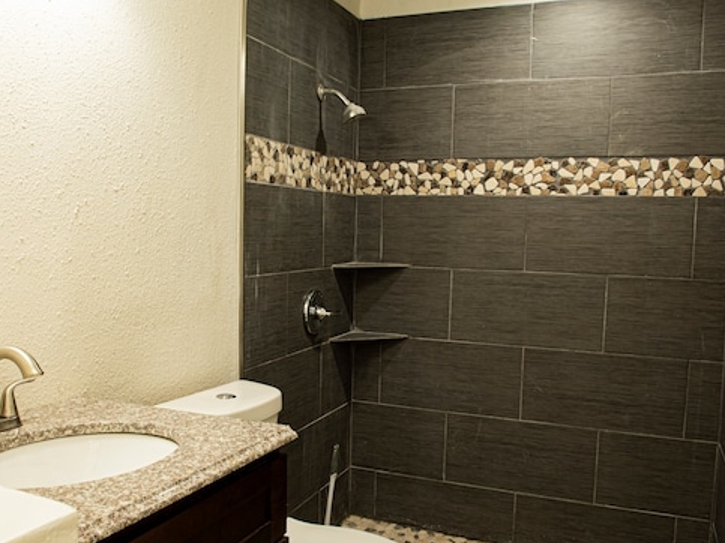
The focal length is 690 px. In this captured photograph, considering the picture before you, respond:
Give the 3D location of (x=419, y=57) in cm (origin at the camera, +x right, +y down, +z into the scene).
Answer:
(23, -88, 287)

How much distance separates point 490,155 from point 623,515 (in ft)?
4.92

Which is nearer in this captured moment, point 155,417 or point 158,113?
point 155,417

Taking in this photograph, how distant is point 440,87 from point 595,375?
130 cm

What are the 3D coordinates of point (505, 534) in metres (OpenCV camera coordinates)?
(0.59, 1.08, 2.80)

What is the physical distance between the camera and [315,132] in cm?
262

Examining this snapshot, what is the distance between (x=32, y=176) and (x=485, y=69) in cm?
186

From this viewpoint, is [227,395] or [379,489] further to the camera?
[379,489]

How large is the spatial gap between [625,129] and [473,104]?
59 cm

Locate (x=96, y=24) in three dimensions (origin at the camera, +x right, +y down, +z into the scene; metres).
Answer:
(-0.62, -0.57, 1.62)

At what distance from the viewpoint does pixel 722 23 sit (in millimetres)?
2469

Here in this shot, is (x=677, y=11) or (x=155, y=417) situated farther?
(x=677, y=11)

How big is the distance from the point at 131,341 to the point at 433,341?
1447 mm

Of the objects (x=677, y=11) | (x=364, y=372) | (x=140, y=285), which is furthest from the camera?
(x=364, y=372)

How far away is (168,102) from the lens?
6.12 ft

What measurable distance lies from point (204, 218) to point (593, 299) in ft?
4.96

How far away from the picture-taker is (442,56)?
2.83 m

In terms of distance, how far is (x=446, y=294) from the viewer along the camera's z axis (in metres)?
2.86

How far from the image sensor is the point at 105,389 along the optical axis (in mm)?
1669

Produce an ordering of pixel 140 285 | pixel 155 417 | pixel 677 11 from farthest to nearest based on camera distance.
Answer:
pixel 677 11
pixel 140 285
pixel 155 417

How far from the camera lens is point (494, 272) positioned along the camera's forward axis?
2.77 metres

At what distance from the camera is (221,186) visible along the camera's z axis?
2.10m

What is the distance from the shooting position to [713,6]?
8.14 ft
